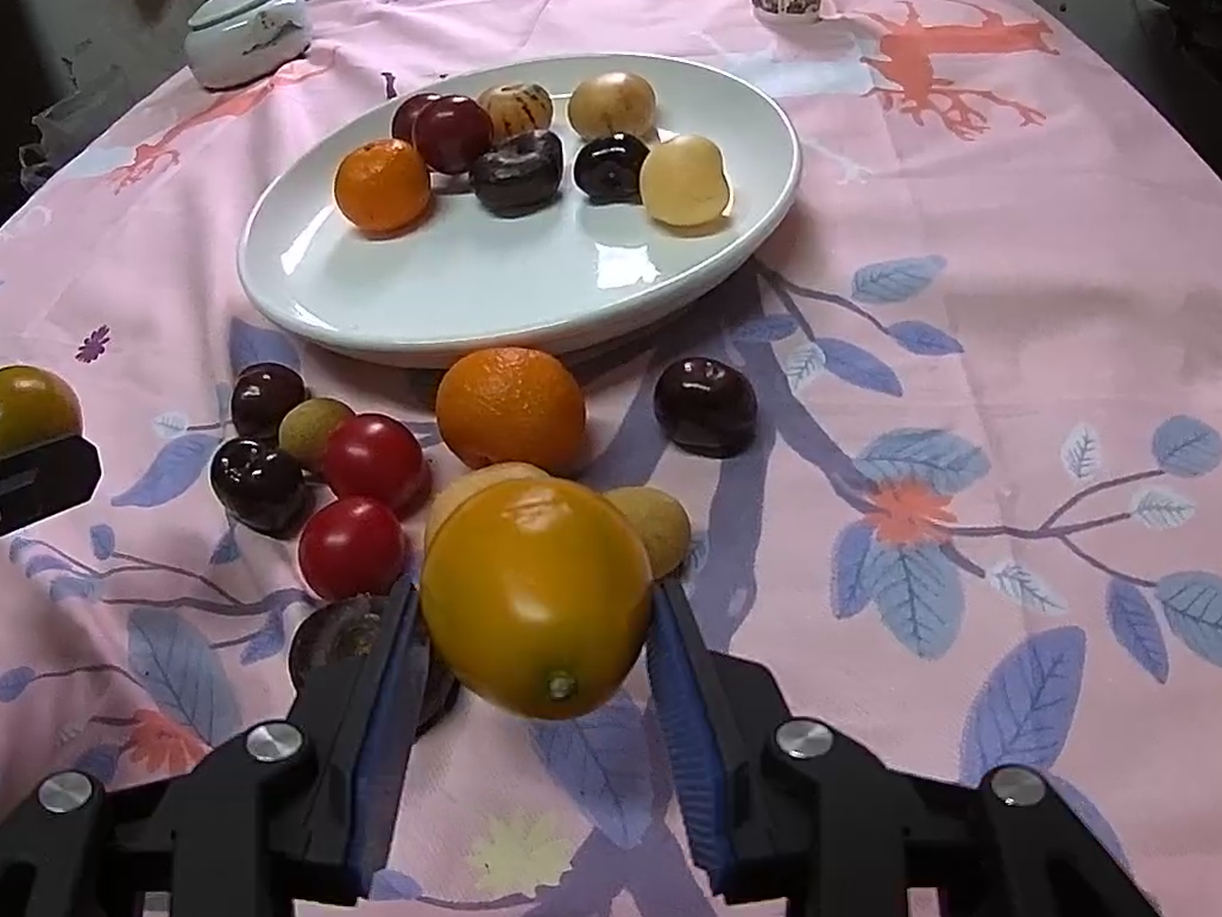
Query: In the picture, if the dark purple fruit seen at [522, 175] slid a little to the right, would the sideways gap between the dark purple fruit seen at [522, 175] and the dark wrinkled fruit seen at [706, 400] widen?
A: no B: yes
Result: A: no
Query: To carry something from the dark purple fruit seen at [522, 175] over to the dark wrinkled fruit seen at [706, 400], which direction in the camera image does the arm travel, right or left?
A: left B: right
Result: B: right
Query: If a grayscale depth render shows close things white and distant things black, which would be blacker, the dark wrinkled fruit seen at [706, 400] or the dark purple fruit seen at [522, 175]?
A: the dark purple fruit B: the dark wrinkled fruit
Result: A: the dark purple fruit
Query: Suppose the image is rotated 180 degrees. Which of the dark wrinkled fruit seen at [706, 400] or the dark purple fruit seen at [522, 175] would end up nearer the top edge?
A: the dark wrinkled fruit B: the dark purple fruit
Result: A: the dark wrinkled fruit
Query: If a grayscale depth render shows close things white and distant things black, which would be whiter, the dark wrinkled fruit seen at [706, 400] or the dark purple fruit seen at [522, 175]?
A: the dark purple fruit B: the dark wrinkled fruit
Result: B: the dark wrinkled fruit
